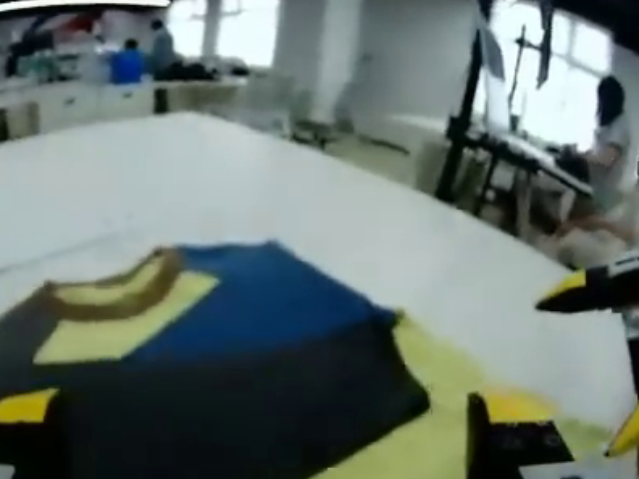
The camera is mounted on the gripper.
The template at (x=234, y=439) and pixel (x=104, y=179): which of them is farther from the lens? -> pixel (x=104, y=179)
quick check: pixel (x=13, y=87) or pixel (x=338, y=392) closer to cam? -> pixel (x=338, y=392)
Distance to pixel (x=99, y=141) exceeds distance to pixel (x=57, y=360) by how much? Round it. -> 17 inches
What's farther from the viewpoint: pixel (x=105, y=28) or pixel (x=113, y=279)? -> pixel (x=105, y=28)
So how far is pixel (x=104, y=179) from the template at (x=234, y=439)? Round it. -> 17 inches
